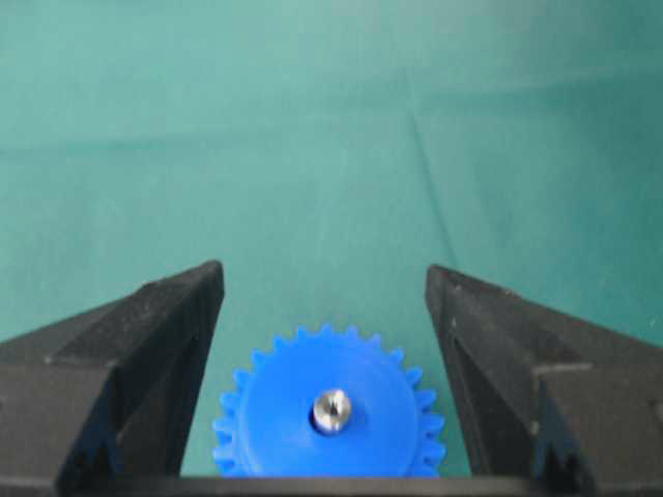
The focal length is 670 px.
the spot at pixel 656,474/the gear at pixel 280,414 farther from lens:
gear at pixel 280,414
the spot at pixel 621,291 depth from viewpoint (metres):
0.296
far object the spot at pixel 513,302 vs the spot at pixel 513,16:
spot at pixel 513,16
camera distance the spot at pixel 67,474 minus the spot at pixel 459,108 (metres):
-0.272
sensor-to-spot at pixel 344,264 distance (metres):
0.302
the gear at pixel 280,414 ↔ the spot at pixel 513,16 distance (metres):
0.288
